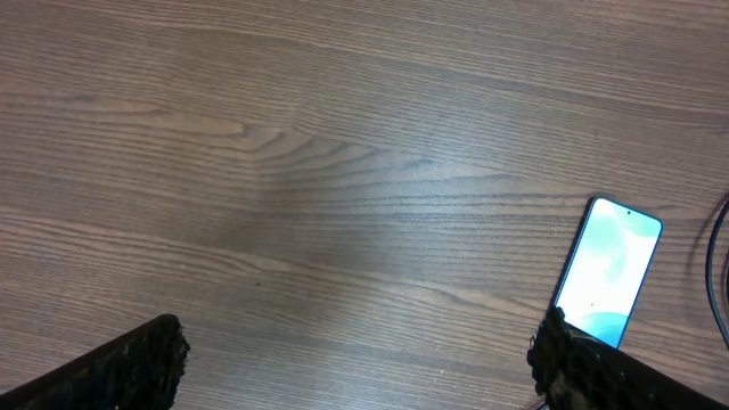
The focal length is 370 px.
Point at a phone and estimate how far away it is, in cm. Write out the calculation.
Location: (616, 243)
Opposite edges: (569, 257), (642, 285)
Size in the image = √((642 − 569)² + (285 − 257)²) = 78 px
Physical size ≈ 7.8 cm
Depth = focal length × physical size ÷ size in the image = 370 × 7.8 ÷ 78 = 37.0 cm
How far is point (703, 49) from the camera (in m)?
0.374
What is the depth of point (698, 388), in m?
0.372
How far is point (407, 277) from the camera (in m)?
0.363
